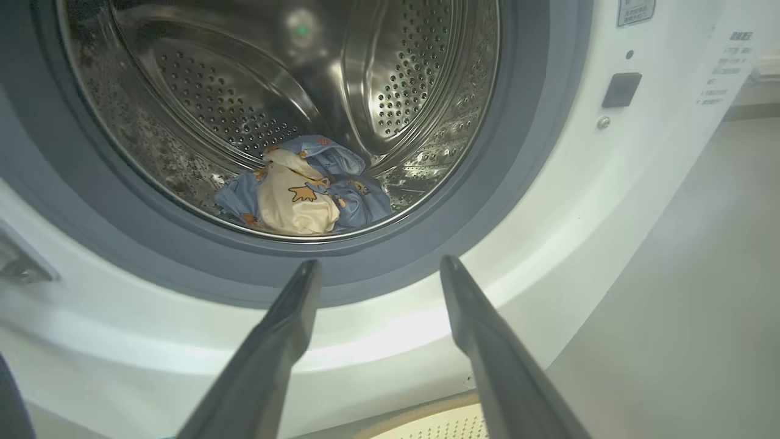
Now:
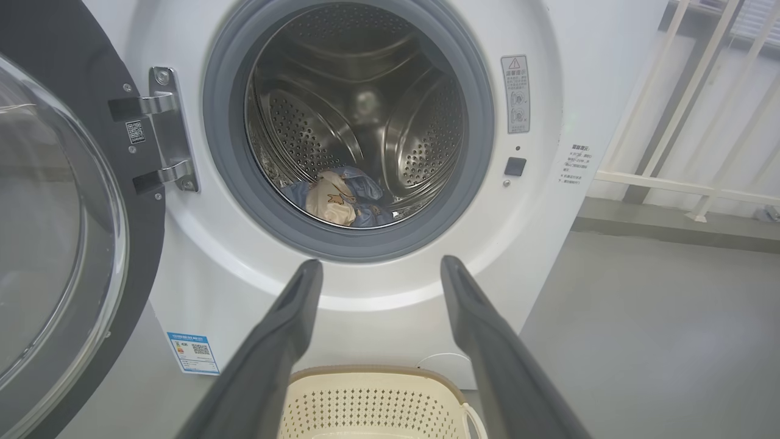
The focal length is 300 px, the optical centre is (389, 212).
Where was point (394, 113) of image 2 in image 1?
[349, 36]
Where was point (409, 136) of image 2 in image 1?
[376, 66]
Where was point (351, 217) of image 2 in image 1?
[333, 215]
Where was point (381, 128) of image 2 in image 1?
[335, 63]
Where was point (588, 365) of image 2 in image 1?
[634, 296]
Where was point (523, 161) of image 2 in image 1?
[635, 78]
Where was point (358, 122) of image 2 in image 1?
[298, 61]
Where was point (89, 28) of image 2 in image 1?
out of view
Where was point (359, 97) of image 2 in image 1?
[290, 22]
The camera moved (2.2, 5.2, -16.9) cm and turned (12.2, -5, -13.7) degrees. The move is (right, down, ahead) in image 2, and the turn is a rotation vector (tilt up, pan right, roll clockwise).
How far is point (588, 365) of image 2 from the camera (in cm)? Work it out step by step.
In image 1: (634, 296)
Lens distortion: small
Without the rotation = (634, 296) rotated by (-12.2, 5, 13.7) degrees = (673, 455)
Shift in y = 455 - 365 = 90 px
Pixels from centre = 455 - 212 = 243 px
Depth = (focal length * move down - pixels from centre * move ahead) / shift = (300 * 5.2 - 243 * (-16.9)) / 90 = (1560 - (-4106.7)) / 90 = 5666.7 / 90 = 63.0 cm
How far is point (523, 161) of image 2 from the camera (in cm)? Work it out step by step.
In image 1: (635, 78)
Lens distortion: too large to triangulate
Estimated depth ~ 33.7 cm
